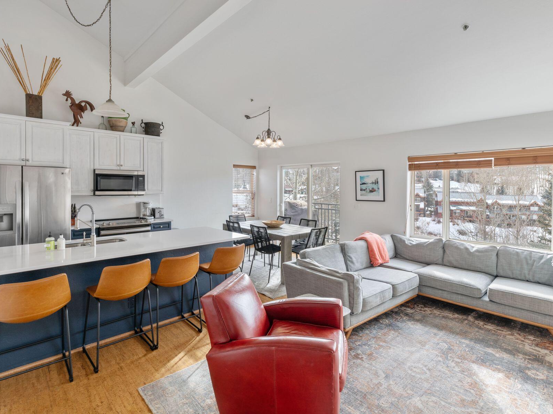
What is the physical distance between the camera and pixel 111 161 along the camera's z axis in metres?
4.69

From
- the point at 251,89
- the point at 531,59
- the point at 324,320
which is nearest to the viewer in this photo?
the point at 324,320

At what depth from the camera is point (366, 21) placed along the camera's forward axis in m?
2.89

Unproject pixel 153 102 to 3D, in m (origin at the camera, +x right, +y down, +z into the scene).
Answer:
(-2.25, -1.92, 5.45)

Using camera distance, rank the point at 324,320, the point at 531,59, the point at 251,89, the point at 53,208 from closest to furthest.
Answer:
the point at 324,320, the point at 531,59, the point at 53,208, the point at 251,89

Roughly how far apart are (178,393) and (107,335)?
109cm

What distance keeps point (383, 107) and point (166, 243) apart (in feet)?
11.1

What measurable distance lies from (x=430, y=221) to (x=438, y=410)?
3.22 meters

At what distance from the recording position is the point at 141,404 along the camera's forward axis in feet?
6.34

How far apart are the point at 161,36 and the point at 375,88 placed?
2874 mm

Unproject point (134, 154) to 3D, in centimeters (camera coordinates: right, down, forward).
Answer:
(-237, -87, 494)

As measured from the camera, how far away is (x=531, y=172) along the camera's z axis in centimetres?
375

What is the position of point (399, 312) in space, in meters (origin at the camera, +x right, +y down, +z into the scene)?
(1.39, 1.20, 3.37)

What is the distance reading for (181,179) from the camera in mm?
5876

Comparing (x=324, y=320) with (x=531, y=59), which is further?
(x=531, y=59)

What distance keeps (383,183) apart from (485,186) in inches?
55.2

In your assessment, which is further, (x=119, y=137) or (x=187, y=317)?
(x=119, y=137)

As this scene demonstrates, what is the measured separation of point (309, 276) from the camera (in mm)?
2989

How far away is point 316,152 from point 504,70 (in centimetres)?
342

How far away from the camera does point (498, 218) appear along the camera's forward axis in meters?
4.03

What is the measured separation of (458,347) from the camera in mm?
2658

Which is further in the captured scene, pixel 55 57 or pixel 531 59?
pixel 55 57

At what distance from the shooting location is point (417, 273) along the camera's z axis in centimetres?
358
